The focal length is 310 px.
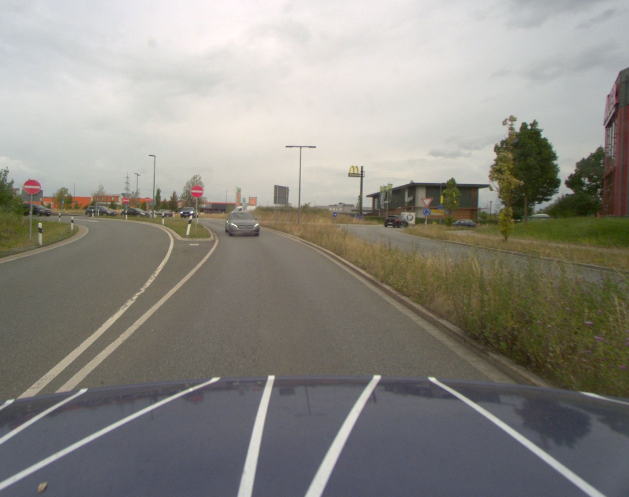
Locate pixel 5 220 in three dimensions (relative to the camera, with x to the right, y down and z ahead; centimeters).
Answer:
(-2148, -185, 1879)

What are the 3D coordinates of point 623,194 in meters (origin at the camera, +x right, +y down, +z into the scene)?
(21.86, -4.10, 25.70)

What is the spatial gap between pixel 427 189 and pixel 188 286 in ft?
242

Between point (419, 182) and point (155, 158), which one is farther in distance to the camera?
point (419, 182)

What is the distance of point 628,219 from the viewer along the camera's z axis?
21851mm

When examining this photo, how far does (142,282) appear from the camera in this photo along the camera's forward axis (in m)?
7.15

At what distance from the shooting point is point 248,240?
17002mm

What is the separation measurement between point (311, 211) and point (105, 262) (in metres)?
35.7

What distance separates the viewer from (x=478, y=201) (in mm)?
74672

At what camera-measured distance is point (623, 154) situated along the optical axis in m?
25.4

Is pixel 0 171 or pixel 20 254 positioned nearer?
pixel 20 254

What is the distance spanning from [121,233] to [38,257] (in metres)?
9.54

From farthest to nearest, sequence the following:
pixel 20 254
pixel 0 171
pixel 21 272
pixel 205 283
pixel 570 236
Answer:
pixel 0 171 > pixel 570 236 > pixel 20 254 > pixel 21 272 > pixel 205 283

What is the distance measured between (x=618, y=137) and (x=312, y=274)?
96.8 feet

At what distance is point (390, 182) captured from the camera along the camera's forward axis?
80436 mm

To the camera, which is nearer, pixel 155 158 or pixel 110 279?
pixel 110 279

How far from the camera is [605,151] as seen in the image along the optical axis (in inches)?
1226

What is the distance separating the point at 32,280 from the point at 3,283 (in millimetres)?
579

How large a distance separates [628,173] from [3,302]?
115 ft

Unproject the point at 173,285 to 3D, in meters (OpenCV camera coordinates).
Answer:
(-3.33, 0.86, 7.02)

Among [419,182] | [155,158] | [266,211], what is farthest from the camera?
[419,182]

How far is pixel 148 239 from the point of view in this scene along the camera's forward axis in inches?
639

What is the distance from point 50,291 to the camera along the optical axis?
247 inches
